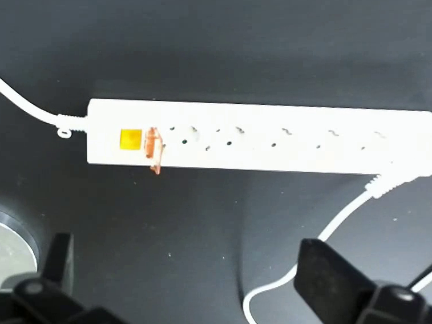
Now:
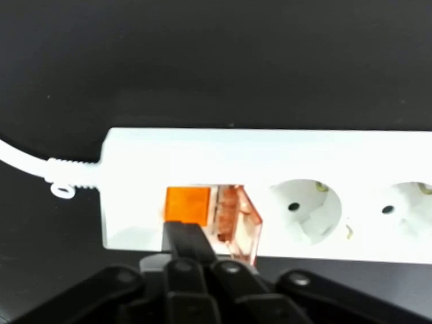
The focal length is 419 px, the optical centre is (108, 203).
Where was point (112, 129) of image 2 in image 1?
[91, 99]
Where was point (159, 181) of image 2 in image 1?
[117, 126]
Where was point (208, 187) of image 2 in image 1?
[140, 129]
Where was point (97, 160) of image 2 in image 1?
[84, 115]
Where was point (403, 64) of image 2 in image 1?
[234, 71]
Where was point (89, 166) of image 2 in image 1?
[80, 118]
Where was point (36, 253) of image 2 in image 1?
[43, 175]
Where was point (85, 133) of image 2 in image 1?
[77, 102]
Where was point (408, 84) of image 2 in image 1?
[237, 81]
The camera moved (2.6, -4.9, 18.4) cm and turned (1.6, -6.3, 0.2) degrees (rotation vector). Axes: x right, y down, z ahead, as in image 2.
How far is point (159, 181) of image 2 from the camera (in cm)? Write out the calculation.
Match in image 1: (117, 126)
Lens distortion: small
Without the rotation = (117, 126) rotated by (-1.6, 6.3, -0.2) degrees = (163, 137)
Disparity in y = 137 - 181 = -44 px
Pixels from centre = 137 - 203 = -66 px
Depth = (focal length * move down - pixels from centre * move ahead) / disparity = (419 * (-4.9) - (-66) * 18.4) / (-44) = (-2053.1 - (-1214.4)) / (-44) = -838.7 / (-44) = 19.1 cm
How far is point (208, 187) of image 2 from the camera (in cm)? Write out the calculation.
Match in image 1: (140, 129)
Lens distortion: small
Without the rotation = (140, 129) rotated by (-1.6, 6.3, -0.2) degrees = (186, 140)
Disparity in y = 140 - 187 = -47 px
Pixels from centre = 140 - 203 = -63 px
Depth = (focal length * move down - pixels from centre * move ahead) / disparity = (419 * (-4.9) - (-63) * 18.4) / (-47) = (-2053.1 - (-1159.2)) / (-47) = -893.9 / (-47) = 19.0 cm
